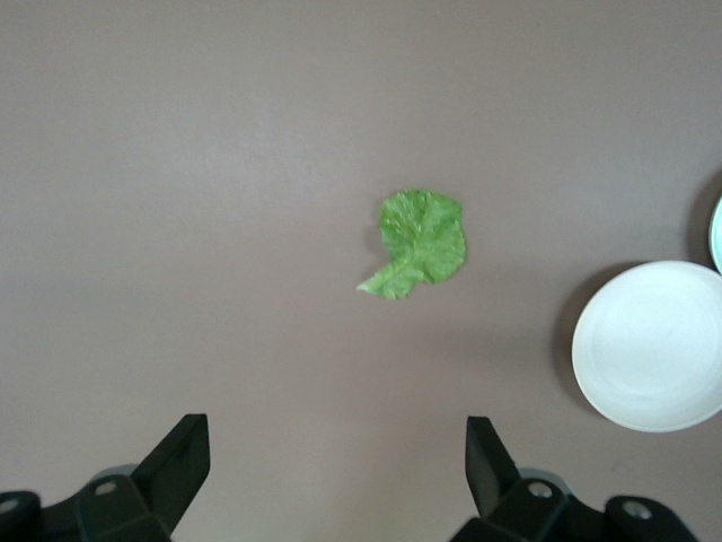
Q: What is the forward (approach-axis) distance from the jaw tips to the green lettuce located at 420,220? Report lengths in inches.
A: 16.6 inches in the pointing direction.
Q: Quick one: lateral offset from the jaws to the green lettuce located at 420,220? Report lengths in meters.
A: Probably 0.083 meters right.
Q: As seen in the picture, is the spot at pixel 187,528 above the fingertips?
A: No.
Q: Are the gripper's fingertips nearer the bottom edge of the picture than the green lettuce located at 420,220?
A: Yes.
